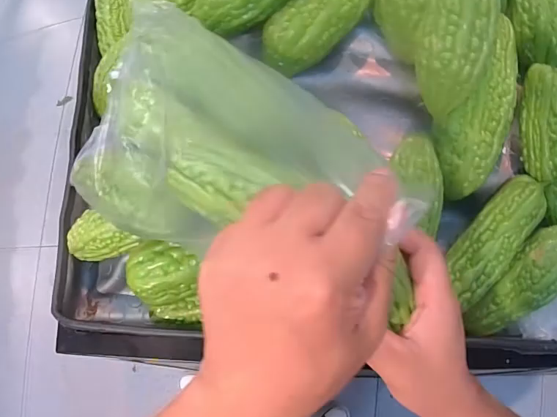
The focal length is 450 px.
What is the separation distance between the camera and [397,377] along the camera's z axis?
0.862ft

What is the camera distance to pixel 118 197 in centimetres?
36.0

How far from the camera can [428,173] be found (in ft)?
1.329

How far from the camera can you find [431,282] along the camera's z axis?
0.274 m

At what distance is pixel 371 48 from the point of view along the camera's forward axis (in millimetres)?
457

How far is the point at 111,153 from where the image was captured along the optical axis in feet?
1.224

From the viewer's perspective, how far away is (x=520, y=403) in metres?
1.135

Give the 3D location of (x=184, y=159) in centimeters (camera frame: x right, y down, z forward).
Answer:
(-6.2, -3.4, 30.1)

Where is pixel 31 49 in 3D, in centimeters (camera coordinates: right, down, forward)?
(-114.0, -85.7, 191.0)

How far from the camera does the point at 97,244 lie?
451 mm

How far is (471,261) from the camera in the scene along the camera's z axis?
0.408 m

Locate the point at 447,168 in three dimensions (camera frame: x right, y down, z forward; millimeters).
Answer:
(165, -44, 415)
